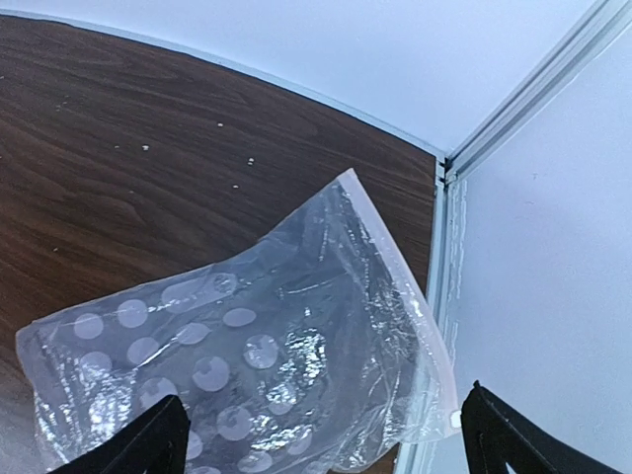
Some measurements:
Query: From the camera's view, a person staring at the metal corner post @ <523, 94> hears 'look at the zipper @ <400, 281>'. Which way do they turn, left or right?
Result: left
Query: Would moving the gripper leftward in the image take it from the zipper @ <400, 281> toward the metal corner post @ <523, 94>?
Result: no
